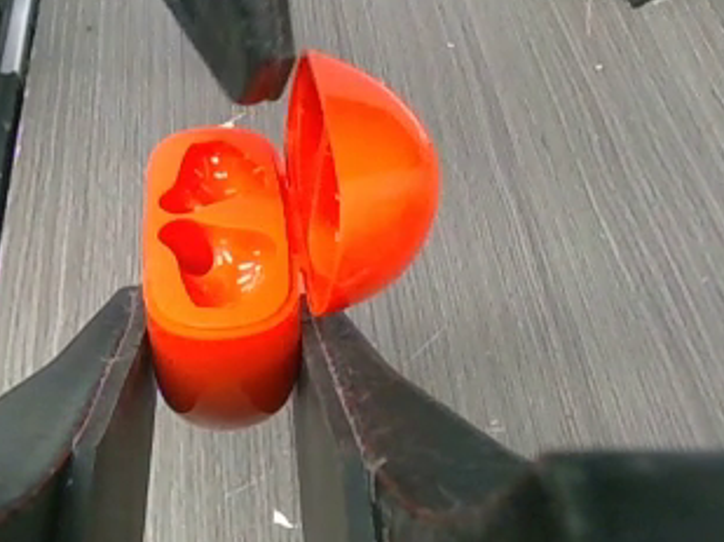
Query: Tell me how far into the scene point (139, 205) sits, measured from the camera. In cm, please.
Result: Roughly 40.0 cm from the viewpoint.
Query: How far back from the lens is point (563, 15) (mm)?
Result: Approximately 489 mm.
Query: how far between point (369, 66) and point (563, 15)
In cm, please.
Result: ~11.0 cm
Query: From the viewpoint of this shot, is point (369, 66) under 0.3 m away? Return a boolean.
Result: false
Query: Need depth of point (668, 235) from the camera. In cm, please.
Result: About 40.7 cm.
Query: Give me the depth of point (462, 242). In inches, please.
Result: About 15.7 in.
